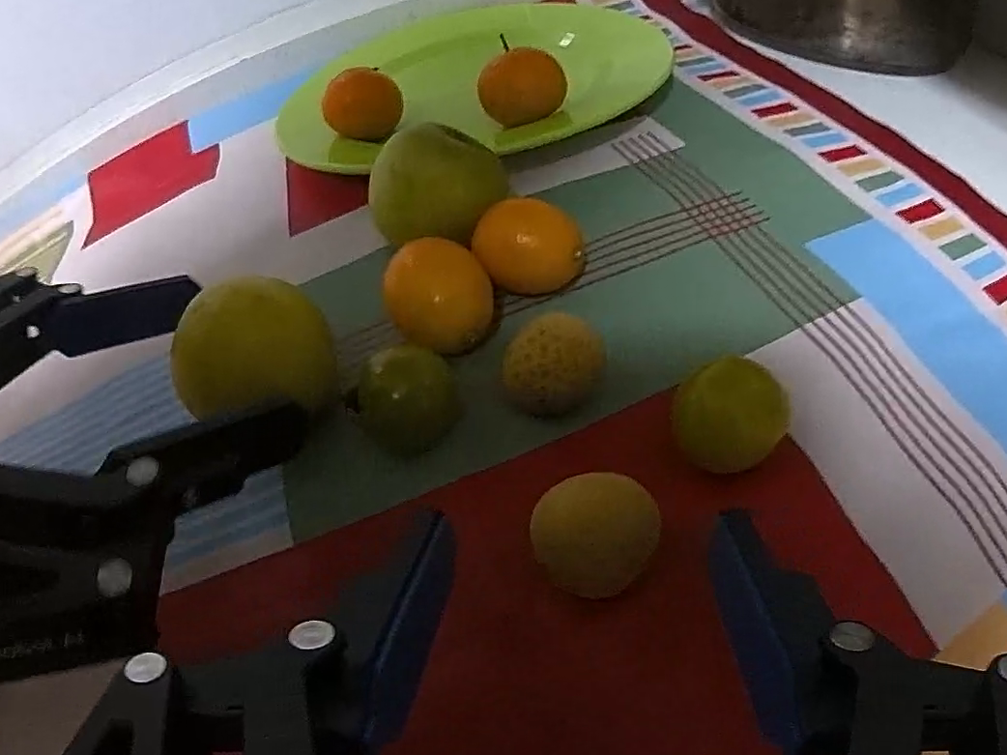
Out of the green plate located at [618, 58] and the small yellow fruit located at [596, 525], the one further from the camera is the green plate.
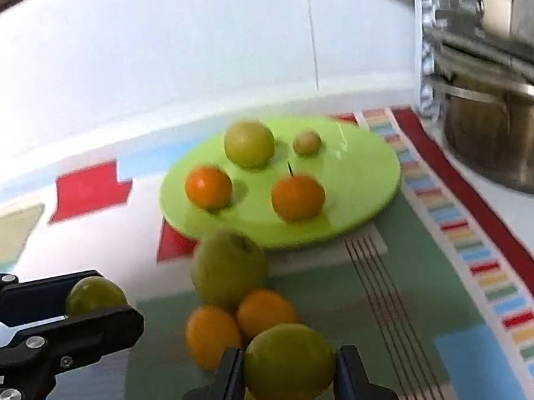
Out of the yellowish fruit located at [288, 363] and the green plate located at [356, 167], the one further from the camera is the green plate.
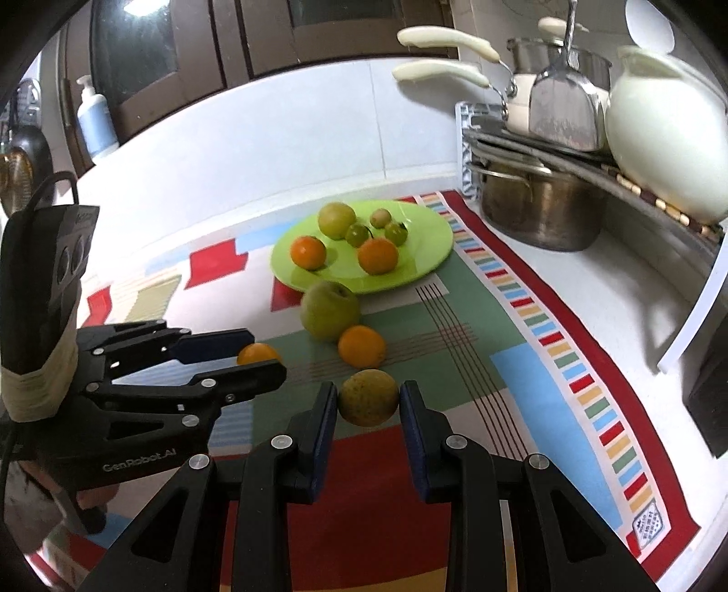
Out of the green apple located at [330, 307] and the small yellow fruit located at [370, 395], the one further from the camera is the green apple.
